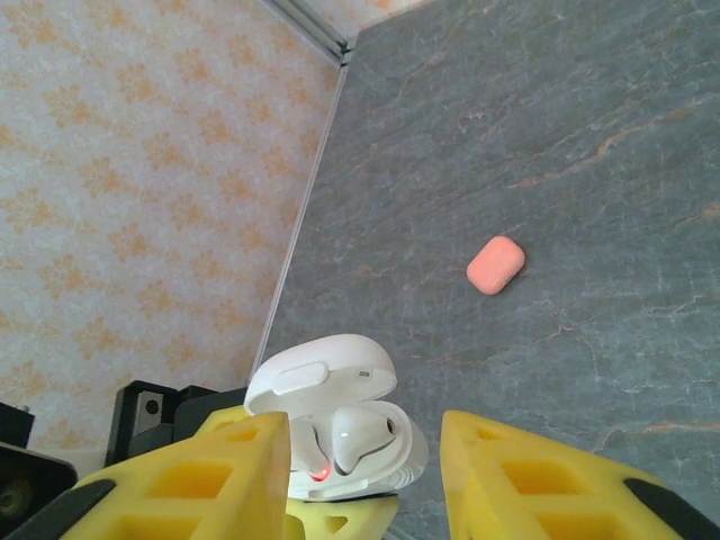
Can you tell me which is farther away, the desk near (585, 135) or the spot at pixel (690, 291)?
The desk near (585, 135), by depth.

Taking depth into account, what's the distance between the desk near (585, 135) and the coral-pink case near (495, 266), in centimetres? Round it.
Approximately 16cm.

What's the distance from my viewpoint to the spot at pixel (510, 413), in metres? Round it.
The depth is 0.42m.

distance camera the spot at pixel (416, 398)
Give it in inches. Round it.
About 19in.

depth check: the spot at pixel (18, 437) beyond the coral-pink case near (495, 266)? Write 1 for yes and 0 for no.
0

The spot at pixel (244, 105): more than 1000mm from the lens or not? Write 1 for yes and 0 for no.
0

